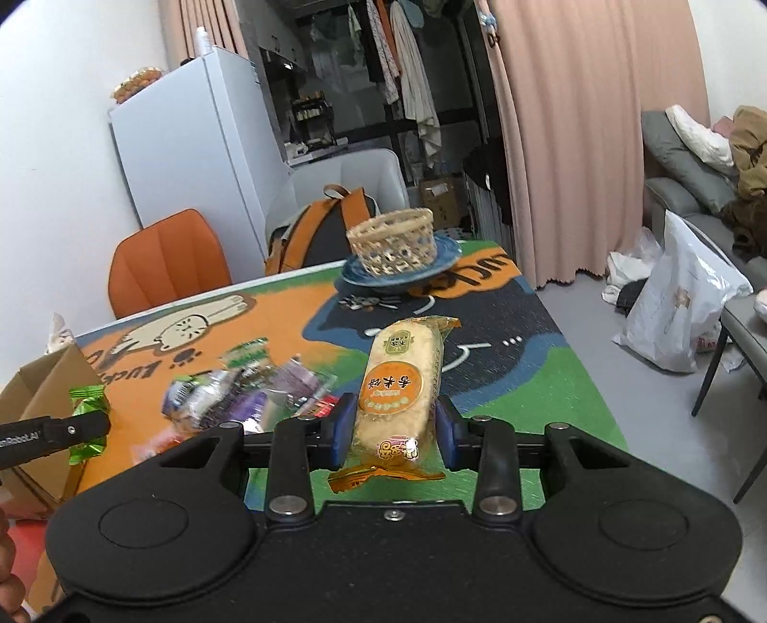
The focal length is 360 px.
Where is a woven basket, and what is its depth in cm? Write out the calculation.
Location: (395, 243)
Edge pixels: (354, 253), (432, 233)
Apparent size = √((432 - 354)² + (253 - 233)²) = 81 px
True size ≈ 9.8 cm
Depth = focal length · true size / apparent size = 360 · 9.8 / 81 = 43.6 cm
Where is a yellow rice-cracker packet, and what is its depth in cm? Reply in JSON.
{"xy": [392, 442], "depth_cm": 12.0}
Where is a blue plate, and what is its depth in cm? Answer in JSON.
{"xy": [448, 249], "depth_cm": 45.4}
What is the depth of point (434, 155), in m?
2.503
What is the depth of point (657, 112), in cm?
127.8
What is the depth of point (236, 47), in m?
1.142
